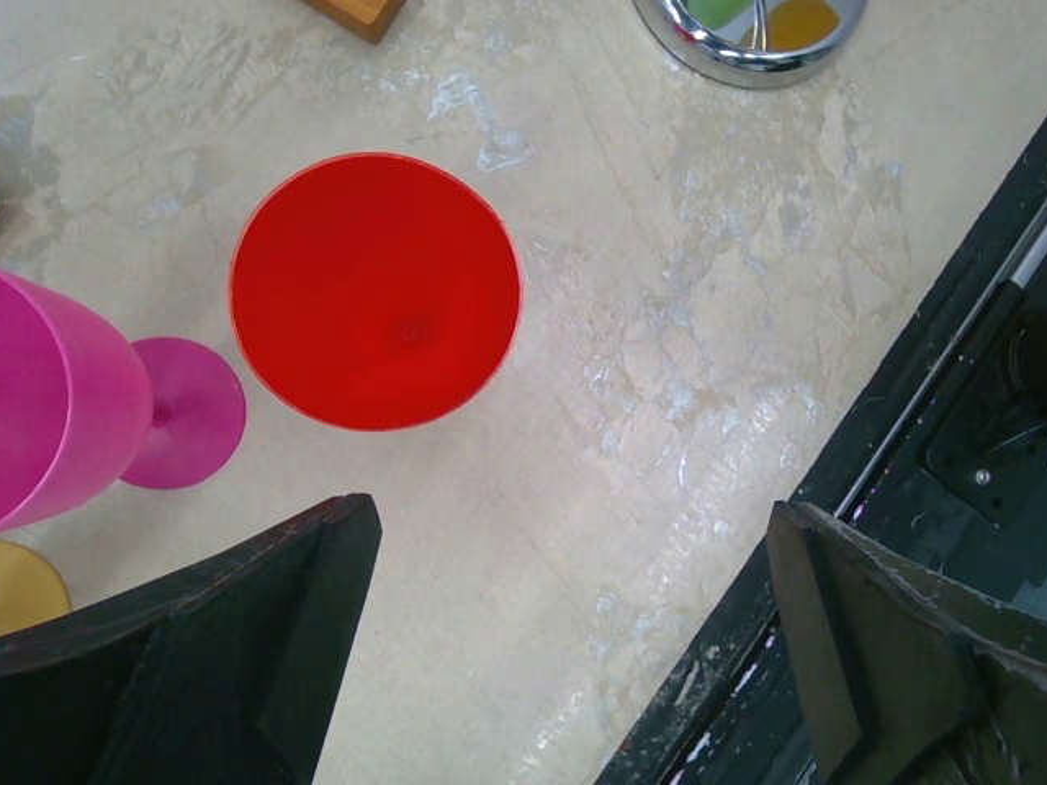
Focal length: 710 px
> For someone opposite the camera, to bring the red cup seen at (378, 265) closer to the pink cup seen at (49, 409), should I say move it to your right or left?
Right
> If you swept your eyes up from the bottom edge of the picture, which of the red cup seen at (378, 265) or the pink cup seen at (49, 409) would you come to first?
The pink cup
> If this photo were flipped top-to-bottom, would the red cup seen at (378, 265) appear to the left or right of the pink cup seen at (49, 409)?
Right
